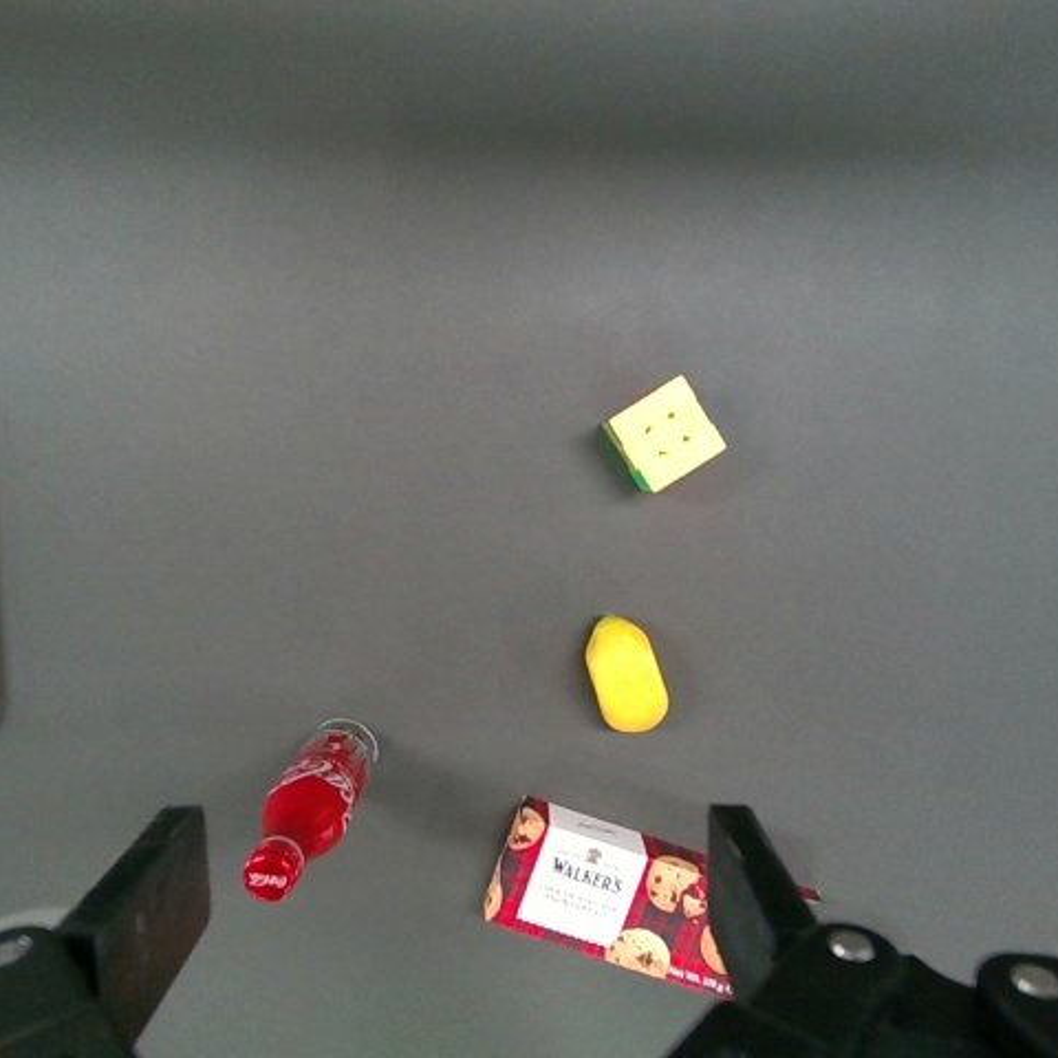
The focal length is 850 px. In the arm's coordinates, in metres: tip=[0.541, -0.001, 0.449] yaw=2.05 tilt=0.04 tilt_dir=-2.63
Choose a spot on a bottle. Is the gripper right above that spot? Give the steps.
Bottle: pixel (311, 799)
Going straight down, the gripper lands at: (493, 547)
Gap right in the picture ≈ -0.112 m
Gap up in the picture ≈ -0.138 m
Picture right, in the arm's axes = (cos(yaw), sin(yaw)) = (cos(2.05), sin(2.05)) = (-0.461, 0.887)
Picture up, in the arm's axes = (-sin(yaw), cos(yaw)) = (-0.887, -0.461)
Move = gap right · picture right + gap up · picture up = -0.112 · (-0.461, 0.887) + (-0.138) · (-0.887, -0.461) = (0.174, -0.036) m
Target = tip + move = (0.541, -0.001) + (0.174, -0.036) = (0.715, -0.037) m
Distance to move = √(0.174² + (-0.036)²) = 0.178 m
Lined up (within 0.02 m)? 0.178 ≥ 0.02, so no
